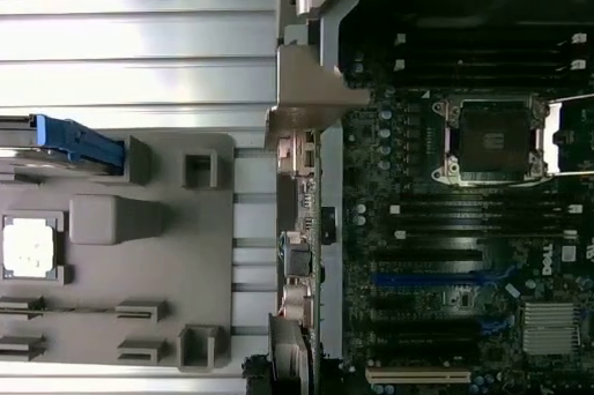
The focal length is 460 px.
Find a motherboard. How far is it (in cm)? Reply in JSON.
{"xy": [491, 181], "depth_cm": 37.9}
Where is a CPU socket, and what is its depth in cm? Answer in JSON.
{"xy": [494, 133], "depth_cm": 37.6}
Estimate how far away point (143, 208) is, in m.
0.342
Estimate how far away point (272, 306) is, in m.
0.407
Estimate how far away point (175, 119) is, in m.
0.400
